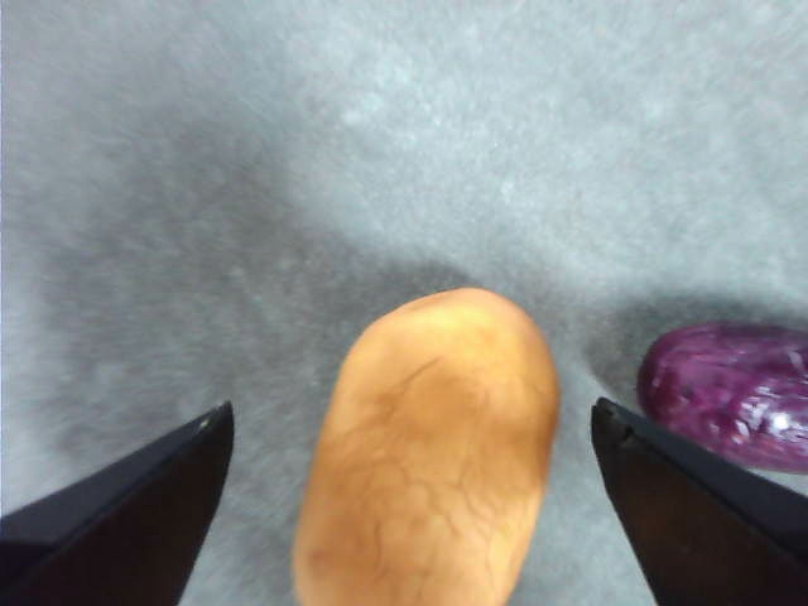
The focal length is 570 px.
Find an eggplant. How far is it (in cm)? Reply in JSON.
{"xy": [730, 393], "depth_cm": 14.4}
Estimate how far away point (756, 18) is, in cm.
19.6
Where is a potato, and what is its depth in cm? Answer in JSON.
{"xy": [429, 455], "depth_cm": 12.5}
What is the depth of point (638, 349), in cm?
18.1
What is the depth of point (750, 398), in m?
0.143
